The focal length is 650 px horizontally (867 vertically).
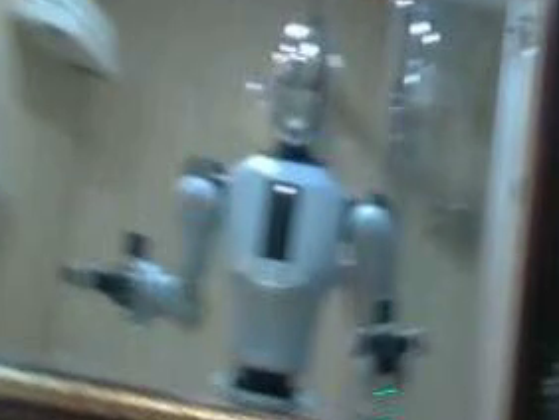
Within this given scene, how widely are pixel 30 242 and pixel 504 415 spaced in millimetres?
2204

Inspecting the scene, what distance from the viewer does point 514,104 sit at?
219.7cm

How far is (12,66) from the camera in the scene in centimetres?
279.2

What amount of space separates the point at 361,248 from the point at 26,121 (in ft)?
6.22

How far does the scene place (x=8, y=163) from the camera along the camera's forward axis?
2.81m

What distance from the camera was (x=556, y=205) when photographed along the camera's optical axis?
1.73m

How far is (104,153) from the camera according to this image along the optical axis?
11.164ft

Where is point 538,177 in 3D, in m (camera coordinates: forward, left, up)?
(1.747, -0.737, 0.072)

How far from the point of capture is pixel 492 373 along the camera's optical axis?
2173mm

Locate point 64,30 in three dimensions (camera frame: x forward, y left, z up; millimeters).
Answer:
(2744, 816, 522)

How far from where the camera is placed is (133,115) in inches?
134.38

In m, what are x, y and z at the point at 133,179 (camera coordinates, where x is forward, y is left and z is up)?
(3.375, 0.693, 0.109)

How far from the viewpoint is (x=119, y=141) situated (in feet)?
11.16

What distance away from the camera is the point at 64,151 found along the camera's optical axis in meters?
3.28

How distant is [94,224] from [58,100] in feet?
1.58
